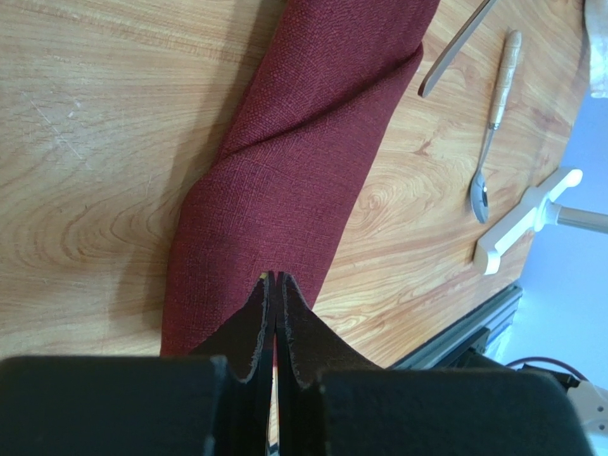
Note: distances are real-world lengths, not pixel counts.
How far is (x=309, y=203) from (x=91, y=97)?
9.8 centimetres

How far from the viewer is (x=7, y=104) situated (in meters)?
0.10

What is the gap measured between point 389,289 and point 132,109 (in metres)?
0.25

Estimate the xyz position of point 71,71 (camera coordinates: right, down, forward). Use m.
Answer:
(-0.067, -0.046, 0.115)

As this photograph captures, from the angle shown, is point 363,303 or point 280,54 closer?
point 280,54

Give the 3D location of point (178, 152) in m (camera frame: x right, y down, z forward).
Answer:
(-0.047, -0.028, 0.150)

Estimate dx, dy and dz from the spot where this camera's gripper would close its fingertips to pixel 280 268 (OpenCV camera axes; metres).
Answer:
(-0.001, -0.002, 0.036)

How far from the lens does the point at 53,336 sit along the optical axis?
0.442 feet

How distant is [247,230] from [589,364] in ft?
2.70

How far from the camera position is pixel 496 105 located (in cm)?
36.7

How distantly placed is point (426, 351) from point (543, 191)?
281 millimetres

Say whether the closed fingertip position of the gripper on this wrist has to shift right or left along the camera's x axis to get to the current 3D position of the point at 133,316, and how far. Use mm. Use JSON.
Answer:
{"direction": "left", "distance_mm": 57}

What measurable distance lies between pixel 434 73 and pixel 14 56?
0.24 metres

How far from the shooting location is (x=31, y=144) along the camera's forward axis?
11.2cm

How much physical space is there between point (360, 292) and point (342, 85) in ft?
0.53

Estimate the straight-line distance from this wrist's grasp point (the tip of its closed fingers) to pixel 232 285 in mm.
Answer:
23

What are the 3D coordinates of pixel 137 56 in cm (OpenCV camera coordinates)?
(-5.3, -5.5, 12.8)

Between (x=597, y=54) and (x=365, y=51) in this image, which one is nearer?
(x=365, y=51)

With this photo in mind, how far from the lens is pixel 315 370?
71mm

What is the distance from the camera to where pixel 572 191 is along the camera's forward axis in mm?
717

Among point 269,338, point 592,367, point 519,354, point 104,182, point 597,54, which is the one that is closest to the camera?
point 269,338

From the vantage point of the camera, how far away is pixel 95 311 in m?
0.14

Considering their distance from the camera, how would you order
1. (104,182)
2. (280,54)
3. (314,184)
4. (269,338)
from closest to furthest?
(269,338) → (104,182) → (280,54) → (314,184)

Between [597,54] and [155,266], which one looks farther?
[597,54]

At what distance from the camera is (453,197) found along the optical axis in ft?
1.24

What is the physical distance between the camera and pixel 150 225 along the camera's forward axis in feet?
0.49

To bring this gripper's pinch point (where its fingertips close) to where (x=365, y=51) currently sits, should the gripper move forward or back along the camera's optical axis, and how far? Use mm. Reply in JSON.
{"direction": "forward", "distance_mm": 37}
